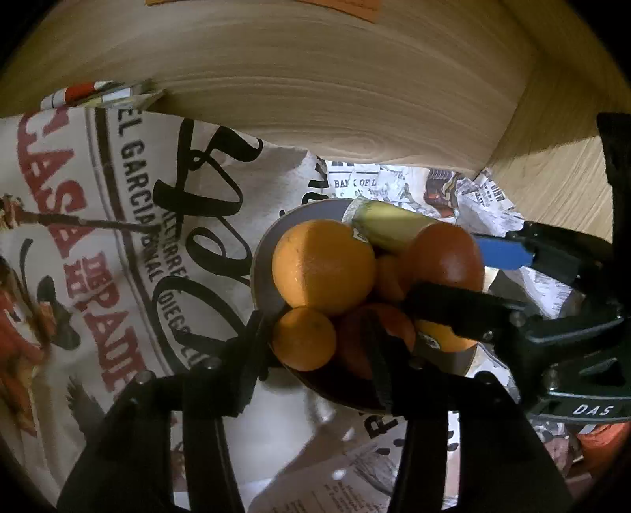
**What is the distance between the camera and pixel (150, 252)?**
Close to 13.6 centimeters.

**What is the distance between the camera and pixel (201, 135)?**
Close to 11.6 centimeters.

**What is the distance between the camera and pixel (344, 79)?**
Close to 19.5 centimeters.

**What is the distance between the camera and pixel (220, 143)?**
Close to 13.1 centimeters.

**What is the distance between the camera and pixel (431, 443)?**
Close to 4.3 centimeters.

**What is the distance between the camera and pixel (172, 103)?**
Close to 15.6 centimeters.

